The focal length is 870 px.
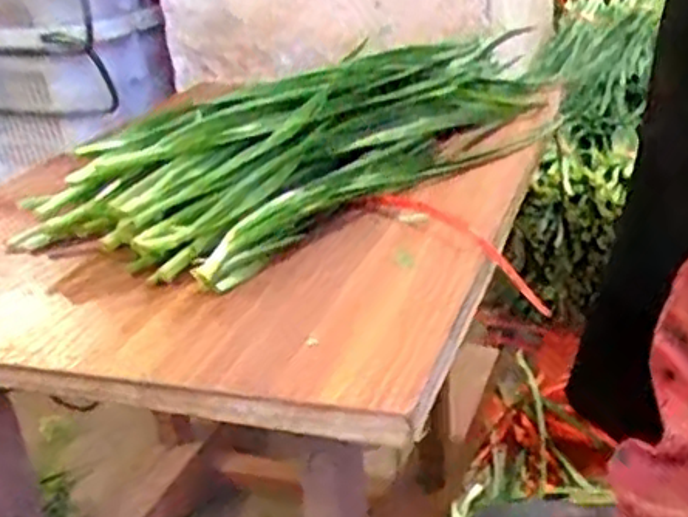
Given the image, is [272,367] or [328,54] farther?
[328,54]

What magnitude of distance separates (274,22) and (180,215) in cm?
54.4

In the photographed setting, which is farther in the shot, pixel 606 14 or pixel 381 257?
pixel 606 14

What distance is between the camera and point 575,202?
0.942 m

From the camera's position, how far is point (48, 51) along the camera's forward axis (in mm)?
996

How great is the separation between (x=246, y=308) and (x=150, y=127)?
0.510 ft

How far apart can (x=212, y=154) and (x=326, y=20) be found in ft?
1.487

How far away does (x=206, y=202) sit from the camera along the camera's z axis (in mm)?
500

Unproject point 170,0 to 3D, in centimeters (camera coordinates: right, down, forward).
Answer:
(-20.3, -30.2, 102.7)

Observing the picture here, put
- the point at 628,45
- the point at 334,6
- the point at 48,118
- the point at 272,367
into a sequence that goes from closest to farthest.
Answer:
the point at 272,367, the point at 334,6, the point at 48,118, the point at 628,45

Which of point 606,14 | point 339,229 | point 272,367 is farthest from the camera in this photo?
point 606,14

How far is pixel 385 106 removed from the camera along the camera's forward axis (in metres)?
0.629

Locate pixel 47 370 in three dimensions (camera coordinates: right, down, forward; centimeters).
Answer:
(-13.7, 5.2, 40.1)

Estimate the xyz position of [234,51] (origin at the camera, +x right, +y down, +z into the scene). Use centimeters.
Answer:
(-12.8, -24.0, 101.7)

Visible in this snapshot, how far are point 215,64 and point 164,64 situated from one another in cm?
12.8

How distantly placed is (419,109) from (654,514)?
0.399 m

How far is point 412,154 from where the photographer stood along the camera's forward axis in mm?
624

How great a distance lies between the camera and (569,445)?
2.526 feet

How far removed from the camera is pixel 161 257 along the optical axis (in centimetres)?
47.1

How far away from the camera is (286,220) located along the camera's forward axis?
50.5 cm

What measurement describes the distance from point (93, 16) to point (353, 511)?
28.00 inches

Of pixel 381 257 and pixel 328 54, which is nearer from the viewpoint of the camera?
pixel 381 257

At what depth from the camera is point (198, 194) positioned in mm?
504
